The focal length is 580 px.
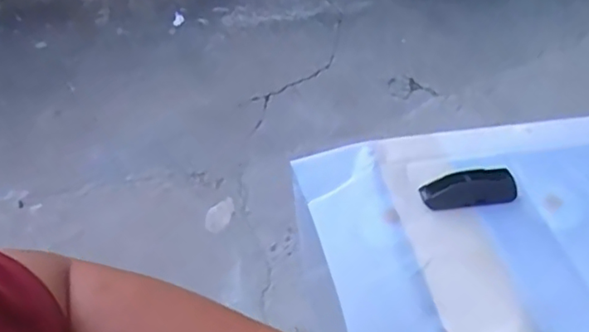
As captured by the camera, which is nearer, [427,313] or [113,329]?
[113,329]

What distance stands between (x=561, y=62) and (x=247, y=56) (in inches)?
28.22

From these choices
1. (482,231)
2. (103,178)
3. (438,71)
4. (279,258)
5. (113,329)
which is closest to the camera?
(113,329)

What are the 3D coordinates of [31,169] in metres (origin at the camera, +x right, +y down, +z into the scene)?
(-0.489, 0.007, 1.081)

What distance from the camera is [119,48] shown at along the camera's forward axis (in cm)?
132.1

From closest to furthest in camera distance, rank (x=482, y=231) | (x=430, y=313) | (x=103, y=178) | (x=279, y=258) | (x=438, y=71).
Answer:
(x=430, y=313) < (x=482, y=231) < (x=279, y=258) < (x=103, y=178) < (x=438, y=71)

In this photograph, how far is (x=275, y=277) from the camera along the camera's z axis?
948mm

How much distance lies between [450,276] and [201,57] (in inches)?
39.97

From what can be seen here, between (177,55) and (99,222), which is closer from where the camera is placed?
(99,222)

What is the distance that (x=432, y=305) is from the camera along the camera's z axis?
39.8cm

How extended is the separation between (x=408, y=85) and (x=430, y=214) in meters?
0.871

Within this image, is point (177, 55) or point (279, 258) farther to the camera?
point (177, 55)

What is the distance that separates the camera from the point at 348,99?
4.112 feet

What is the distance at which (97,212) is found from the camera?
103.8 centimetres

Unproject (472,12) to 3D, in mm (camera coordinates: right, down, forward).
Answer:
(444, -382, 1449)

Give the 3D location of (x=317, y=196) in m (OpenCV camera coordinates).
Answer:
(0.020, 0.026, 0.508)

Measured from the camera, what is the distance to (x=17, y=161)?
1.091m

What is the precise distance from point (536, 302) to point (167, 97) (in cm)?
97.3

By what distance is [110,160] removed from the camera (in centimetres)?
110.8

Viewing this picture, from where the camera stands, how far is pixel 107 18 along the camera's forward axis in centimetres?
137.0

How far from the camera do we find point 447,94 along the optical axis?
4.187ft

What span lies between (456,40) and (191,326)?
4.037 feet

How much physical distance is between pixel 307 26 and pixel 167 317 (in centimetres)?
120.8
